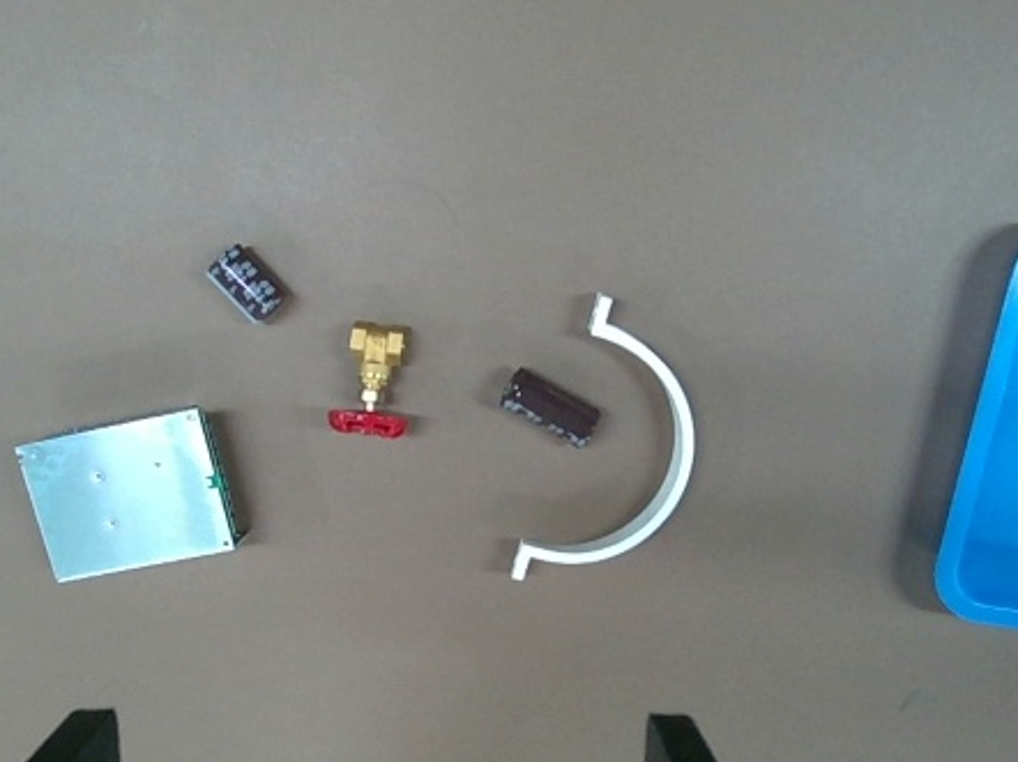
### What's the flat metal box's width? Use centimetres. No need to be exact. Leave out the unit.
13

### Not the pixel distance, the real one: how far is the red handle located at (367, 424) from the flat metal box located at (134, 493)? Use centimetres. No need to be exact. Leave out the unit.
16

